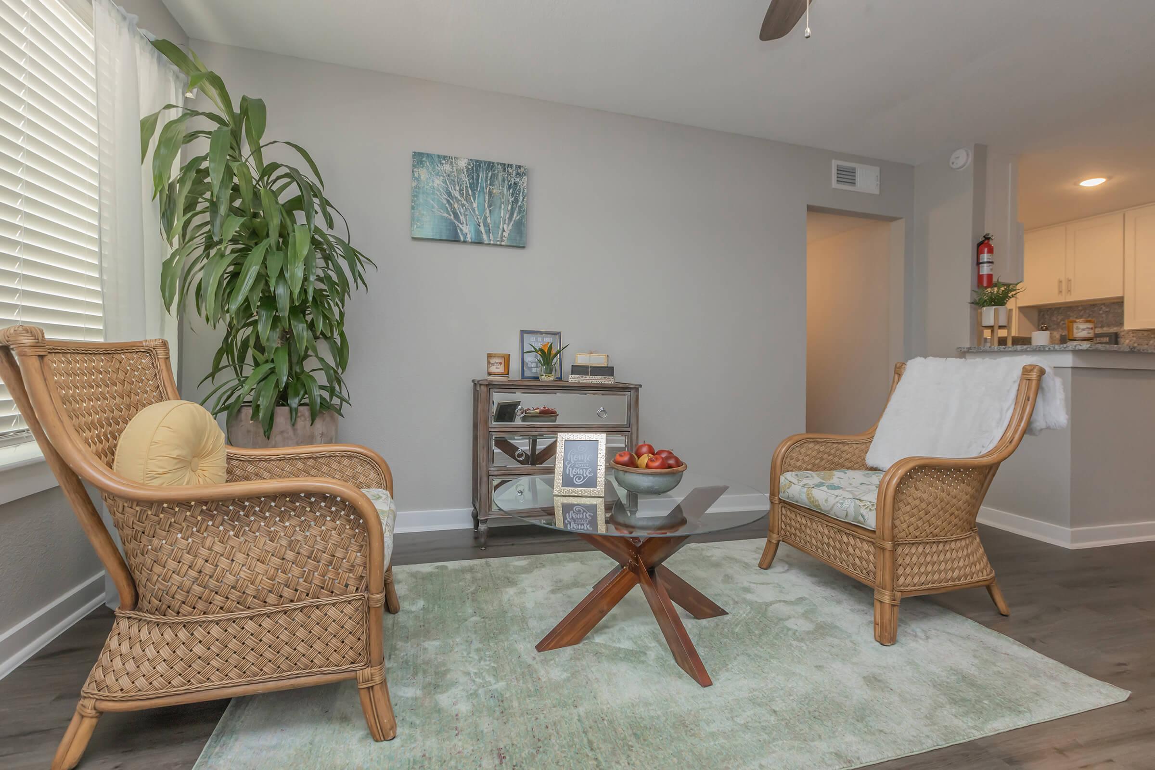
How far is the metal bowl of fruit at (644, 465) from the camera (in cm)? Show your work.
Endpoints: (610, 466), (686, 466)
Real size ≈ 24.1 cm
Size in pixels = 686 − 610 = 76 px
Focal length ≈ 540 px
Depth = focal length × real size / size in pixels = 540 × 24.1 / 76 = 171.2 cm
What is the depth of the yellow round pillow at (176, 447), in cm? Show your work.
Endpoints: (115, 452), (226, 452)
Real size ≈ 27.1 cm
Size in pixels = 226 − 115 = 111 px
Depth = focal length × real size / size in pixels = 540 × 27.1 / 111 = 131.8 cm
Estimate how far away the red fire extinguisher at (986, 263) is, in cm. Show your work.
Endpoints: (985, 233), (985, 287)
Real size ≈ 38.9 cm
Size in pixels = 287 − 233 = 54 px
Depth = focal length × real size / size in pixels = 540 × 38.9 / 54 = 389.0 cm
